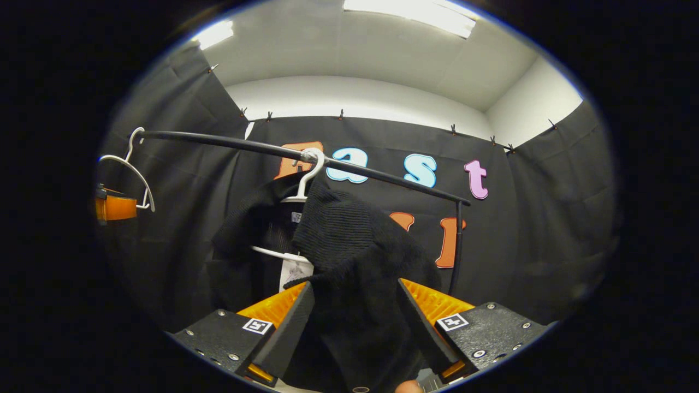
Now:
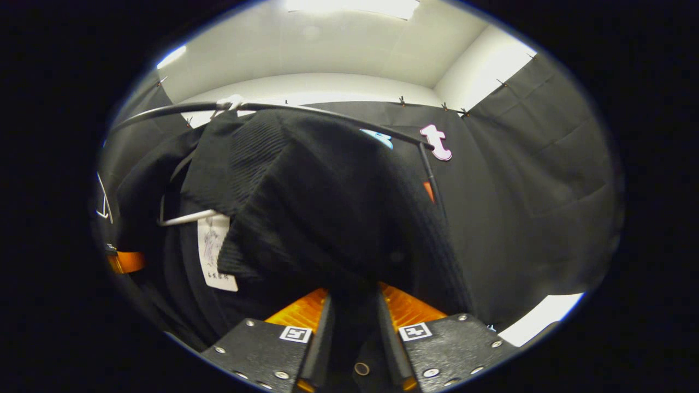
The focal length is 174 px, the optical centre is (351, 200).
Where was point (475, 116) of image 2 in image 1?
[520, 155]
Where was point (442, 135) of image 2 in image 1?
[484, 173]
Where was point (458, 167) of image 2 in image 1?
[491, 207]
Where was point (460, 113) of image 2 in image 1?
[506, 149]
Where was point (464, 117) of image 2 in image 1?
[510, 153]
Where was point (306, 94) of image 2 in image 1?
[361, 105]
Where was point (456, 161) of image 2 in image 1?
[490, 201]
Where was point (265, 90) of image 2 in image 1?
[320, 93]
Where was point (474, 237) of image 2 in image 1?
[484, 274]
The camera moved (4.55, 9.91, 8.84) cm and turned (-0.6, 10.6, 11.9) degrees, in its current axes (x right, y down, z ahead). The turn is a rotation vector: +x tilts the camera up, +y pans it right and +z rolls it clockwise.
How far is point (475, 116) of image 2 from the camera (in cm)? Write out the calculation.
Same point in image 1: (520, 155)
Lens distortion: too large to triangulate
Depth by eye: about 96.9 cm
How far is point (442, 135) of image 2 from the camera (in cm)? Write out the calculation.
Same point in image 1: (484, 173)
Lens distortion: too large to triangulate
Depth by eye: about 93.7 cm
